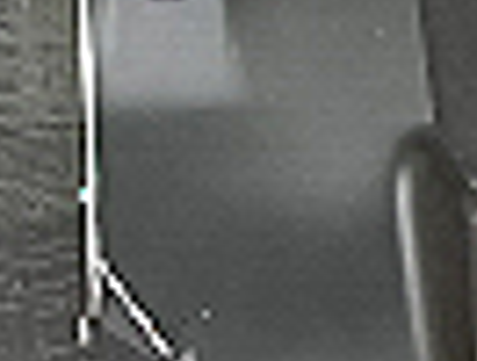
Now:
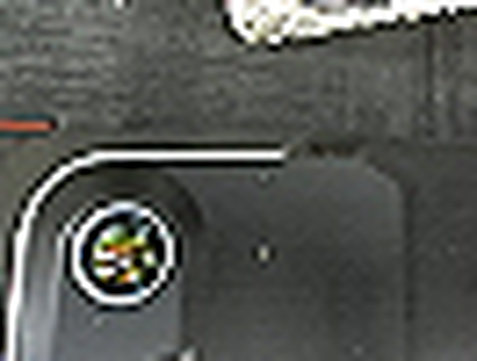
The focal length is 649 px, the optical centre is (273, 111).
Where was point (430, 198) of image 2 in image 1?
out of view
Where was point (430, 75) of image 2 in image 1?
out of view
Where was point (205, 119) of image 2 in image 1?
out of view
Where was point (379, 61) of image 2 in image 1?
out of view
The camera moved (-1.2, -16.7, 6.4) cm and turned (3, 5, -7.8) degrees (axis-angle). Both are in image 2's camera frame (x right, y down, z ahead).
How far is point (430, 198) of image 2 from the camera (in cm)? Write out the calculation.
Same point in image 1: out of view, so can't triangulate
Estimated depth ~ 46.9 cm
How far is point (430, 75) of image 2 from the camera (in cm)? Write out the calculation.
Same point in image 1: out of view, so can't triangulate
Estimated depth ~ 72.8 cm
